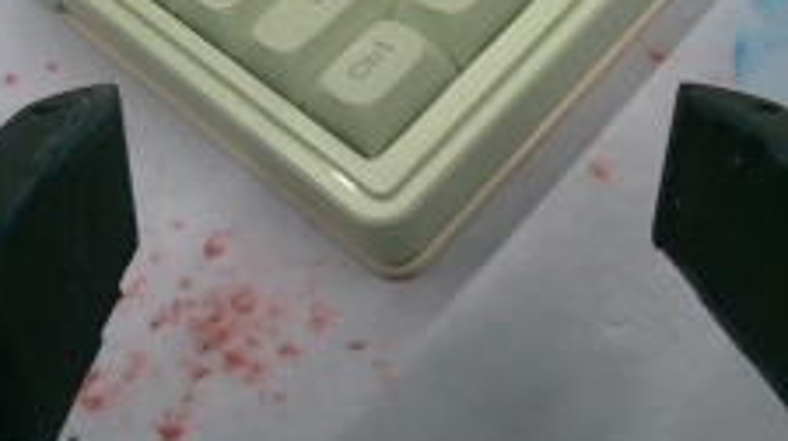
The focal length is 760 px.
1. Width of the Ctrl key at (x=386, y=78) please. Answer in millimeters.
22
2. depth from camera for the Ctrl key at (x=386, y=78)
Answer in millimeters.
128
